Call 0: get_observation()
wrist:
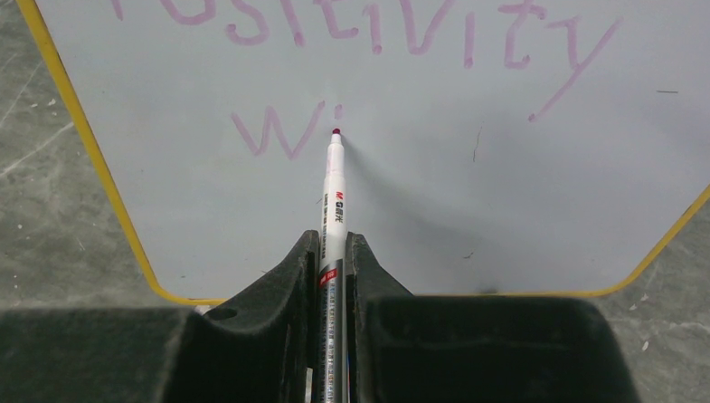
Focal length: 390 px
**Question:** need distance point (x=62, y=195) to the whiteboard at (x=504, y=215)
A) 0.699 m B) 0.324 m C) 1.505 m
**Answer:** B) 0.324 m

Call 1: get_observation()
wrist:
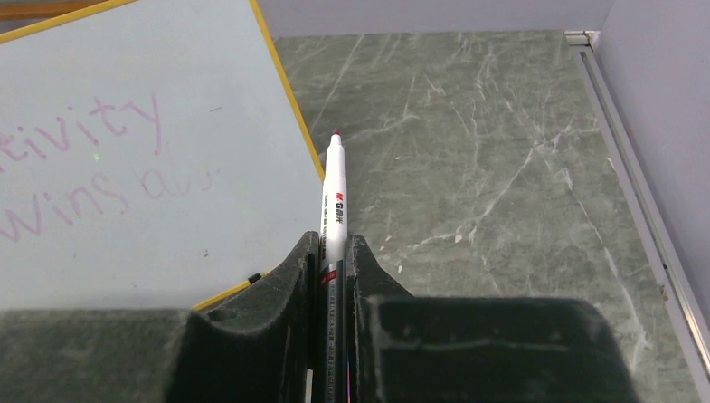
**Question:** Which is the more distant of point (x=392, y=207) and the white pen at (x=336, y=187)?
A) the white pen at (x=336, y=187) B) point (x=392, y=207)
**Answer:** B) point (x=392, y=207)

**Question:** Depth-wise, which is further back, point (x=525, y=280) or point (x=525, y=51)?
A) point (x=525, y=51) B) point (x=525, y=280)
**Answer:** A) point (x=525, y=51)

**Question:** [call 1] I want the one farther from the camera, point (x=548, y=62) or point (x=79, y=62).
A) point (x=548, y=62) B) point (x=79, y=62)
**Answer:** A) point (x=548, y=62)

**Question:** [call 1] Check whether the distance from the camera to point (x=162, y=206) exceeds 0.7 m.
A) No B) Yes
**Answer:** A) No

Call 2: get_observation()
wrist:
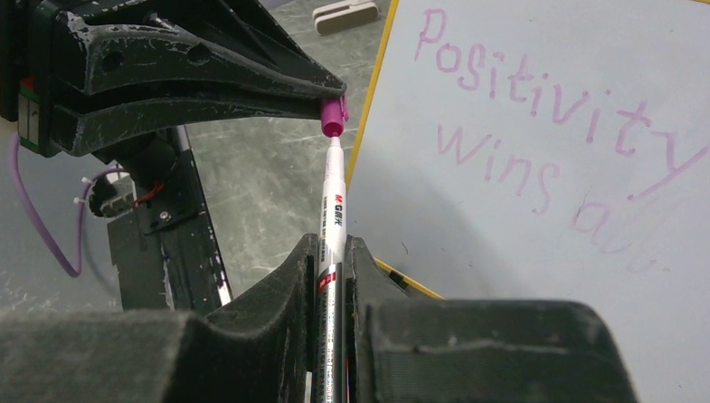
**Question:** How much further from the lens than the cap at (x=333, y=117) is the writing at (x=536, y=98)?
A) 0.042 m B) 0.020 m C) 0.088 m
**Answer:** C) 0.088 m

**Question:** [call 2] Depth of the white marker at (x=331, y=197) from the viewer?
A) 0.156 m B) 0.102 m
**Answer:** A) 0.156 m

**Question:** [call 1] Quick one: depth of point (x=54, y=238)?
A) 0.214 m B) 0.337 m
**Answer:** B) 0.337 m

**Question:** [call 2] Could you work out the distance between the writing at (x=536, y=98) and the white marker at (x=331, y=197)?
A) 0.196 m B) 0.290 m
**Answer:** A) 0.196 m

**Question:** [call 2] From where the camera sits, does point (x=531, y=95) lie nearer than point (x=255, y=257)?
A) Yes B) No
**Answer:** A) Yes

